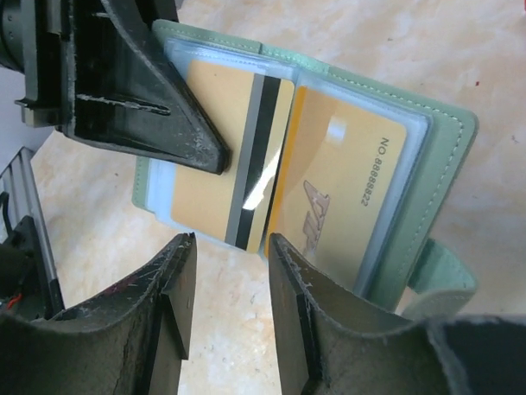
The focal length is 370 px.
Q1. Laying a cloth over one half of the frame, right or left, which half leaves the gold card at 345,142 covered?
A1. Right

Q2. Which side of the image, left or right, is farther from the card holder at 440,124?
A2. Left

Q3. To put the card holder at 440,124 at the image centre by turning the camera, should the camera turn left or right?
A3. Right

